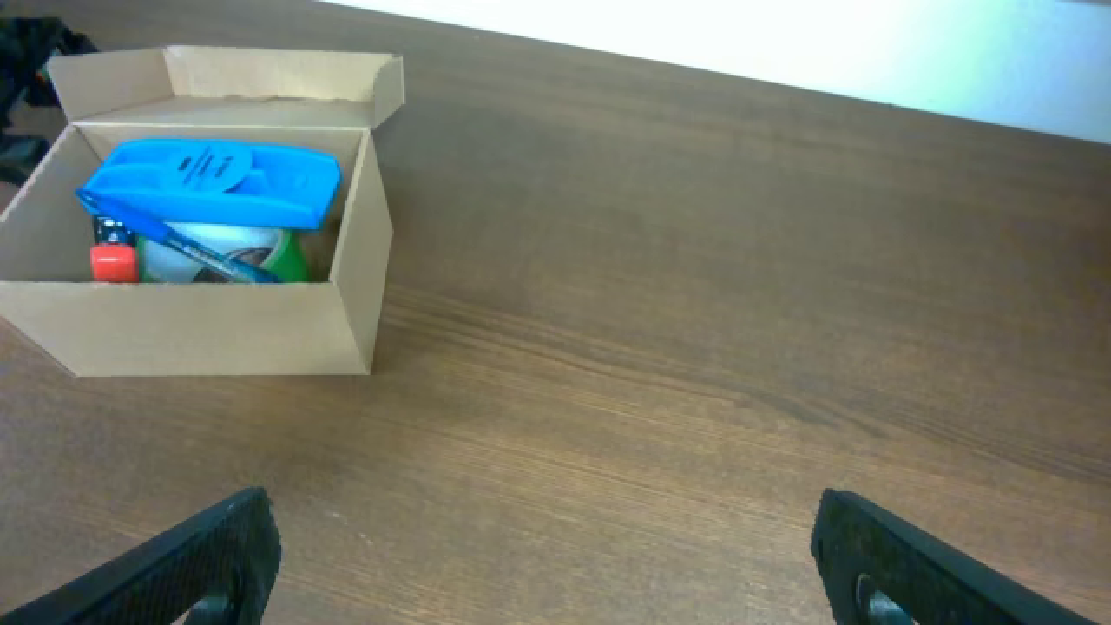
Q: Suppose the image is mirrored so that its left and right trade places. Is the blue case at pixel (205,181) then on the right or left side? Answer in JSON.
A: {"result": "right"}
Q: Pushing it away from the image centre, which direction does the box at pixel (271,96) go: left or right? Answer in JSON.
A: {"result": "left"}
